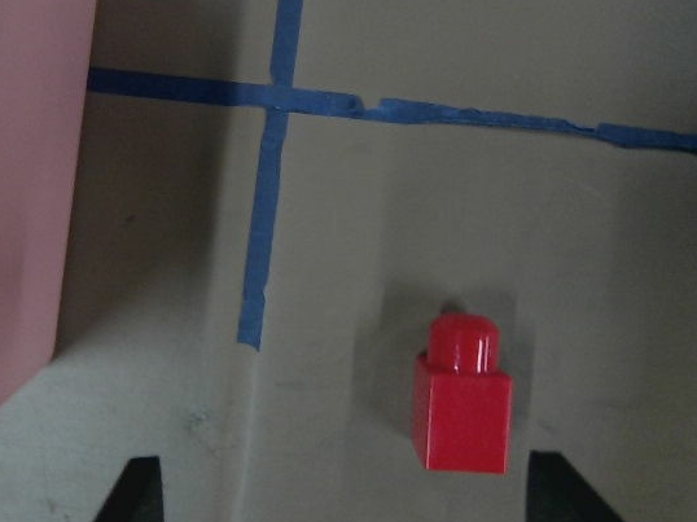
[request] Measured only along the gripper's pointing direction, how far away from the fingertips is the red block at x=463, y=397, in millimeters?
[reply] ~63 mm
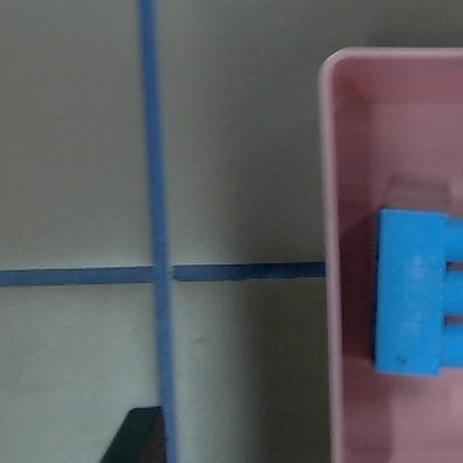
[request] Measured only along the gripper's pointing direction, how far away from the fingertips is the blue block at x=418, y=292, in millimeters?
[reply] ~212 mm
